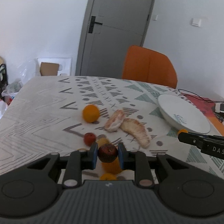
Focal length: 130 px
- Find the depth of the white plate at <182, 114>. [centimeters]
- About 41.1 centimeters.
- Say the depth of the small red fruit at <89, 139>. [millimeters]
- About 222 millimeters.
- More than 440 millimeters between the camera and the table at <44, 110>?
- Nope.
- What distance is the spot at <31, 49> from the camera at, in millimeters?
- About 1239 millimeters.
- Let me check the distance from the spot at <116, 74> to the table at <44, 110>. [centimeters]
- About 165.1 centimeters.
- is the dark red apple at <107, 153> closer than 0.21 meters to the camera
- Yep.
